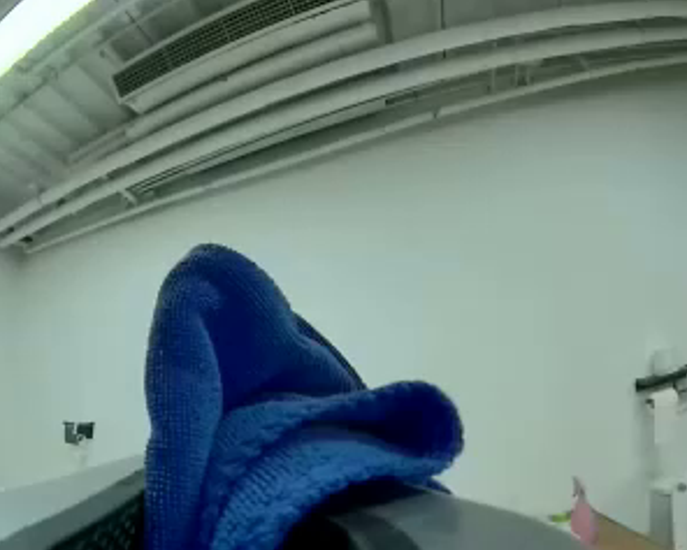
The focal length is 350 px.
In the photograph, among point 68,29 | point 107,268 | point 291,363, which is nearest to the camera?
point 291,363

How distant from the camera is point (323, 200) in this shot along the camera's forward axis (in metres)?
2.03

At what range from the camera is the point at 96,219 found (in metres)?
2.27

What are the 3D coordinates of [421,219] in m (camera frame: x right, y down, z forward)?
(0.404, -0.282, 1.883)

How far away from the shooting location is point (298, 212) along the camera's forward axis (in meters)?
2.03

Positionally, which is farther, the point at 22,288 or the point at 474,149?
the point at 22,288

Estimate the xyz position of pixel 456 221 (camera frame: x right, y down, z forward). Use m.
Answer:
(0.571, -0.263, 1.844)

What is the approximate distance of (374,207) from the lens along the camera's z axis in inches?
77.06

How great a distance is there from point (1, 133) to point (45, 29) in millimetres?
1317

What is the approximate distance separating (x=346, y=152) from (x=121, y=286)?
5.781 feet

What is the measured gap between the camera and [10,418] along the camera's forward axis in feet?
5.91

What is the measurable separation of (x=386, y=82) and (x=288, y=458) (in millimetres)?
1985

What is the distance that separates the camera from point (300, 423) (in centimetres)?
8.4

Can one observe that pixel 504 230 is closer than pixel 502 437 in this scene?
No

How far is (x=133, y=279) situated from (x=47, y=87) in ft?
4.73

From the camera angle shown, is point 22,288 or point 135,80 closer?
point 135,80

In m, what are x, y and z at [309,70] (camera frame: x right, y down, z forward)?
(-0.110, -1.015, 1.632)

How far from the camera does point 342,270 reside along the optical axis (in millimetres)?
1853

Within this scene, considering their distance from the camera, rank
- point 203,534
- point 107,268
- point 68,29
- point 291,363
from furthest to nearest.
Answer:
1. point 107,268
2. point 68,29
3. point 291,363
4. point 203,534

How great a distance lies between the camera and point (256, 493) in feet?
0.23

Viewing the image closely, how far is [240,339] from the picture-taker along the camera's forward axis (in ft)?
0.30

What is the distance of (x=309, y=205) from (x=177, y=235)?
921 millimetres

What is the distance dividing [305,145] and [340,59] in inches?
22.99
